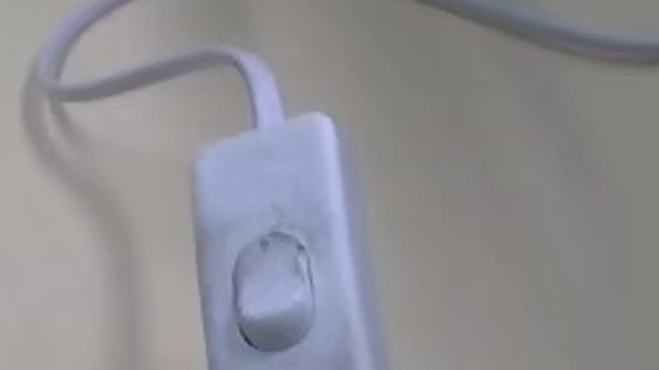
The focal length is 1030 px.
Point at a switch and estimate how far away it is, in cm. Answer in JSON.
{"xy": [293, 313], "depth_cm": 14.7}
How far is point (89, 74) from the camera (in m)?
0.25
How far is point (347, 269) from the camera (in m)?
0.15
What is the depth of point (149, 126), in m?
0.24
